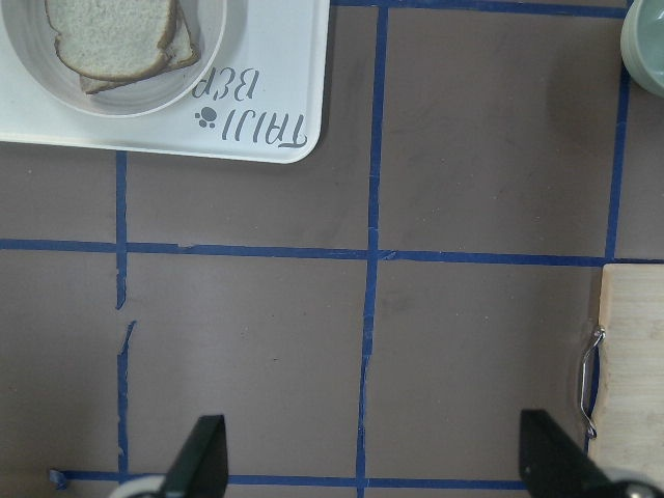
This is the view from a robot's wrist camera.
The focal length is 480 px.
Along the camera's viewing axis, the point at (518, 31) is 45.1 centimetres out.
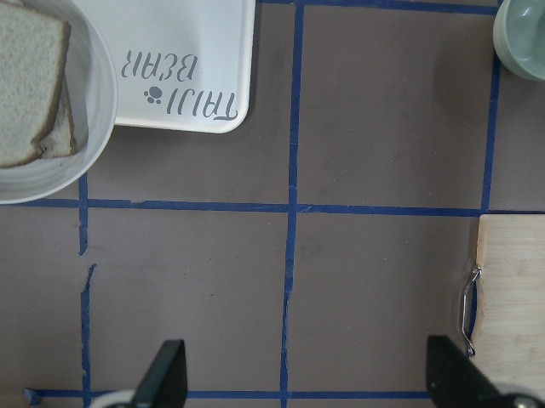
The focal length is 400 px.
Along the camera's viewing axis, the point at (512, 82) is 46.6 centimetres out.
